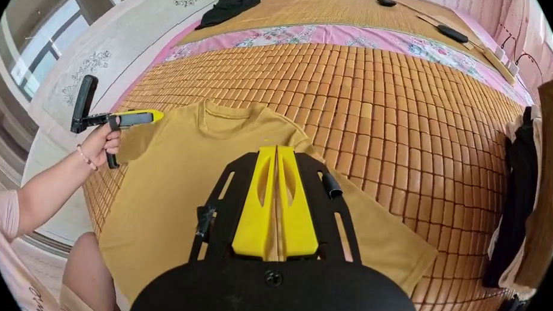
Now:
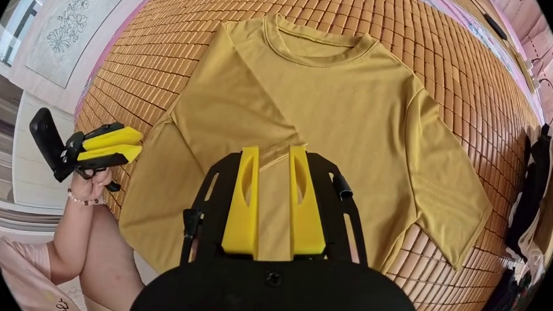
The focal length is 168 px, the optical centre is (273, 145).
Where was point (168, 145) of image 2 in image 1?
[134, 194]
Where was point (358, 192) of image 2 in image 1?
hidden
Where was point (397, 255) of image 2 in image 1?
hidden
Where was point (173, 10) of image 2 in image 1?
[155, 90]
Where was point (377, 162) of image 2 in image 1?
hidden
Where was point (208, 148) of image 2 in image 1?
[153, 198]
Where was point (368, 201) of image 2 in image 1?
hidden
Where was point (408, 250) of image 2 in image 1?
hidden
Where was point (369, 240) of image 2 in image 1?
hidden
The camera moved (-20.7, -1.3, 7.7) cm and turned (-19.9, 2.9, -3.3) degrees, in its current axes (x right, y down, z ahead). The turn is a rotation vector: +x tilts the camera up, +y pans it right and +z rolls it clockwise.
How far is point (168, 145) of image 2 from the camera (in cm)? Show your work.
Match in image 1: (134, 194)
Lens distortion: too large to triangulate
Depth by eye ≈ 28.2 cm
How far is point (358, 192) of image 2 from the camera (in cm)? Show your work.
Match in image 1: hidden, so can't triangulate
Depth by eye ≈ 21.1 cm
